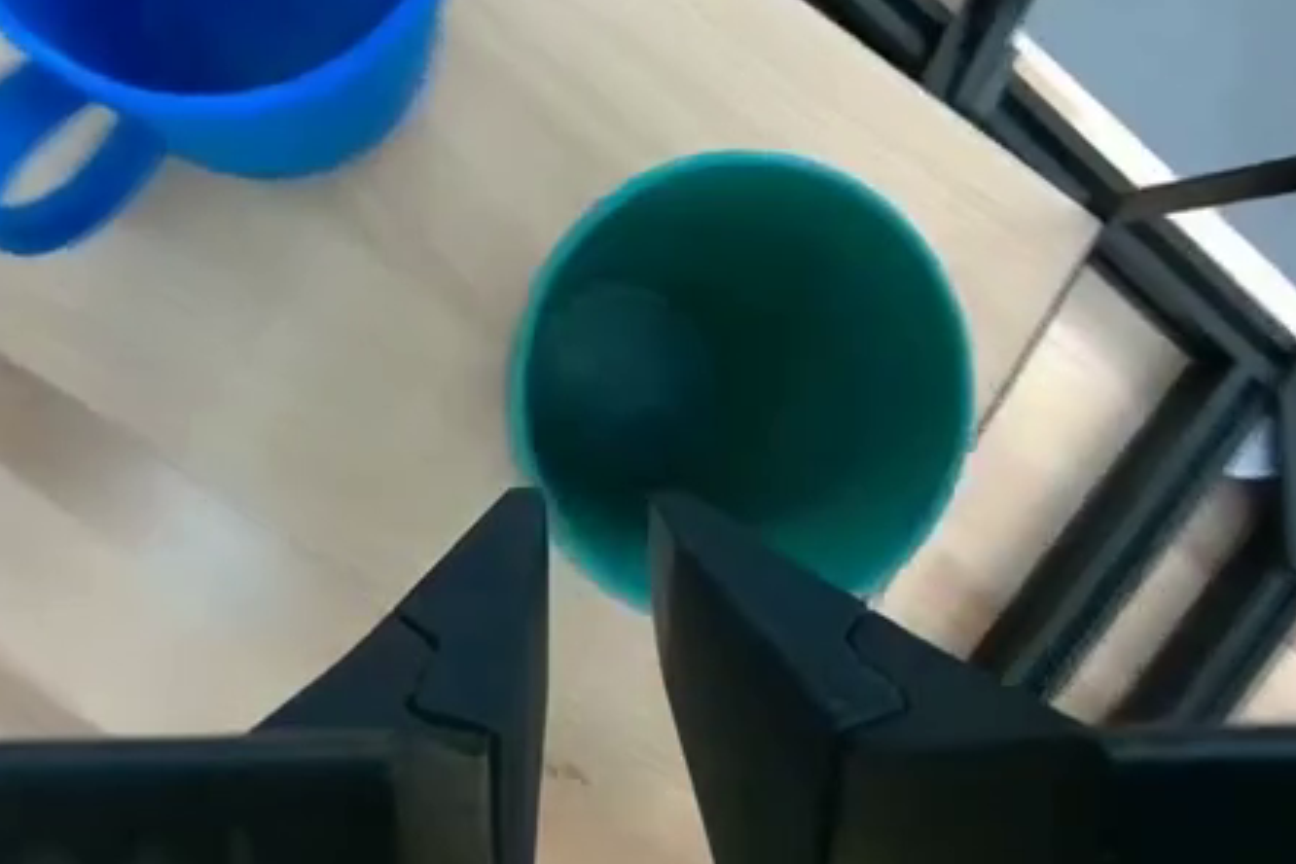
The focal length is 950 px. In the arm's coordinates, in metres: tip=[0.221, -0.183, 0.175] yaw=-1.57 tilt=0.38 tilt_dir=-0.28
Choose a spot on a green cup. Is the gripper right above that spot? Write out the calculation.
Green cup: pixel (739, 366)
Where the gripper would land: (511, 437)
Gap right in the image ≈ 0.059 m
Gap up in the image ≈ 0.019 m
Image right, in the arm's axes = (cos(yaw), sin(yaw)) = (cos(-1.57), sin(-1.57)) = (0.001, -1.000)
Image up, in the arm's axes = (-sin(yaw), cos(yaw)) = (1.000, 0.001)
Move = gap right × image right + gap up × image up = 0.059 × (0.001, -1.000) + 0.019 × (1.000, 0.001) = (0.019, -0.059) m
Goal = tip + move = (0.221, -0.183) + (0.019, -0.059) = (0.240, -0.242) m
Length of the move = √(0.019² + (-0.059)²) = 0.062 m
Lined up (within 0.02 m)? 0.062 ≥ 0.02, so no
